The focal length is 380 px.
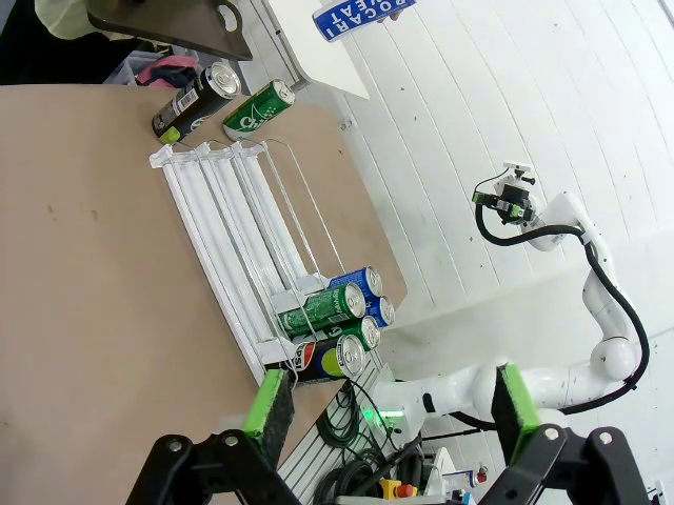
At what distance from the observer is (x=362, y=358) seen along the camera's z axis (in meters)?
0.481

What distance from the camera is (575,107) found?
149.0 cm

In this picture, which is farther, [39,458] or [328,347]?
[328,347]

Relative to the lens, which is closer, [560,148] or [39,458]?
[39,458]

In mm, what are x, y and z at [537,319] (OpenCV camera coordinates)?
(1070, 332, 1809)

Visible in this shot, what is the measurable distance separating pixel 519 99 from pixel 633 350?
4.456ft

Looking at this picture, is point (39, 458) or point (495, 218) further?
point (495, 218)

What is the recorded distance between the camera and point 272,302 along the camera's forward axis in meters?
0.578

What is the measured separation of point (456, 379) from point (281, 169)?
674 mm

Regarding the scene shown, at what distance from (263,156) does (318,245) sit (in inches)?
8.17

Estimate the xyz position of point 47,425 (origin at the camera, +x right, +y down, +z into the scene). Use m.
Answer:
(-0.268, 0.158, 0.258)

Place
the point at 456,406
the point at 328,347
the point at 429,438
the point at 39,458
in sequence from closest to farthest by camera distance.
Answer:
the point at 39,458 → the point at 328,347 → the point at 456,406 → the point at 429,438

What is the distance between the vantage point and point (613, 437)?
77 mm

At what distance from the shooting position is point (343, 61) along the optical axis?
140.3 cm

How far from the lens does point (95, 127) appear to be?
1.310 feet

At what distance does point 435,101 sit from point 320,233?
1.338 metres

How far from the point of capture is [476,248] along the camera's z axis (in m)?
1.874

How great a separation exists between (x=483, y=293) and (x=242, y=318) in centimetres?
166.9

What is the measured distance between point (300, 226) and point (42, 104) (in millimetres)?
497

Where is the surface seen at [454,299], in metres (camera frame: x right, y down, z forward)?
(0.646, 0.231, 1.995)

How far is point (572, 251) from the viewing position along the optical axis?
5.444 ft

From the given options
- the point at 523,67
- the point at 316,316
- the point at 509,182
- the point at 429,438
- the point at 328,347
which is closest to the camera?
the point at 328,347

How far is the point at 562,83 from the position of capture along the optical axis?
58.26 inches
